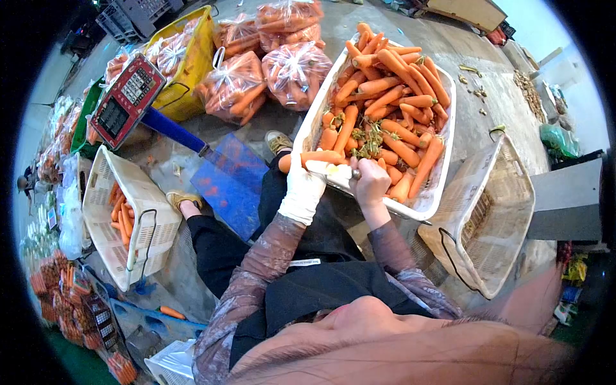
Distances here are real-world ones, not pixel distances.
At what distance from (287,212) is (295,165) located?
0.322ft

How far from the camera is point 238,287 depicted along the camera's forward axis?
0.317m

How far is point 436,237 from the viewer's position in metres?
0.665

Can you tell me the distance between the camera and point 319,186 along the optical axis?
379 millimetres

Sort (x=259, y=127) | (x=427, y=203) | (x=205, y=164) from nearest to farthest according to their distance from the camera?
(x=427, y=203) → (x=205, y=164) → (x=259, y=127)

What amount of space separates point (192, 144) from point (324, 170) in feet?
2.123

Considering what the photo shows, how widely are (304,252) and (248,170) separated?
1.625 feet

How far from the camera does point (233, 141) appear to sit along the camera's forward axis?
78.4cm

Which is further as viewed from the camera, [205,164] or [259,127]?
[259,127]

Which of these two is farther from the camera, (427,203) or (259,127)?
(259,127)

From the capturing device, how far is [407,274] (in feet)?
1.219

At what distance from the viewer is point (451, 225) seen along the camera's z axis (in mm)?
576

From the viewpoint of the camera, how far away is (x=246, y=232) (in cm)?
76.7

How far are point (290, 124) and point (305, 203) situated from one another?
2.140 ft

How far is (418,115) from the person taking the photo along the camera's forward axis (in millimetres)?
593

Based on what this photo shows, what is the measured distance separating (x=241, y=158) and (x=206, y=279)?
1.645 ft

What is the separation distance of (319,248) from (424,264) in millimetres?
747

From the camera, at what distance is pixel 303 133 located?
52.3 cm

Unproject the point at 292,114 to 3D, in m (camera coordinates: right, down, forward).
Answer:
(-0.109, -0.409, 0.892)

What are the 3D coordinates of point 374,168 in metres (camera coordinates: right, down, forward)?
(0.126, -0.063, 0.400)

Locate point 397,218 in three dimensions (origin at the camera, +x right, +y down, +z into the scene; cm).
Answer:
(37.0, 9.0, 82.7)

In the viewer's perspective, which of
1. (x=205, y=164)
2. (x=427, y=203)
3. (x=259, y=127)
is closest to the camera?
(x=427, y=203)
